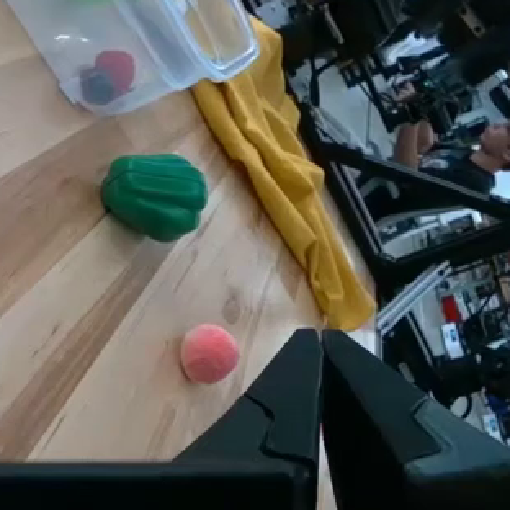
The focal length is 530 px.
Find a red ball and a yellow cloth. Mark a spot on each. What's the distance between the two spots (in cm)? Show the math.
Red ball: pixel (208, 348), depth ≈ 30.1 cm
Yellow cloth: pixel (249, 110), depth ≈ 50.4 cm
Offset in the image plane ≈ 19.5 cm
Depth offset = 50.4 - 30.1 = 20.3 cm
Straight-line distance = sqrt(offset in the image plane^2 + depth offset^2) = sqrt(19.5^2 + 20.3^2) = 28.1 cm
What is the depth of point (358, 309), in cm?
58.6
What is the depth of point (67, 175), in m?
0.269
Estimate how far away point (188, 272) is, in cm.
34.6
